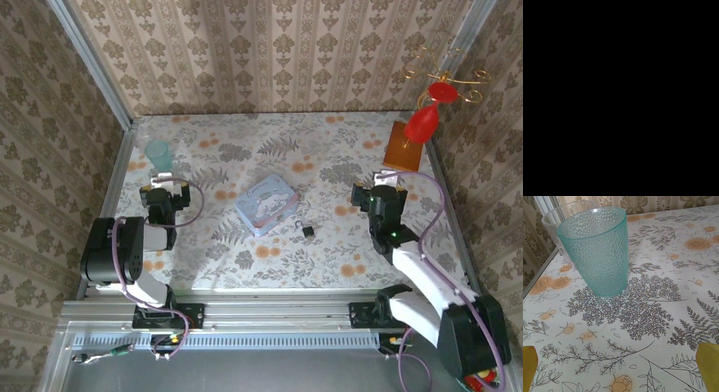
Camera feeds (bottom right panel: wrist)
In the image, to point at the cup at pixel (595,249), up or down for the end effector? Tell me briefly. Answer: Move the hand up.
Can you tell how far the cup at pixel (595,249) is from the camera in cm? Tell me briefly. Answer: It's roughly 16 centimetres from the lens.
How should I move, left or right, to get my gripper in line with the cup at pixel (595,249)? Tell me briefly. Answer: It's left for the cup at pixel (595,249).
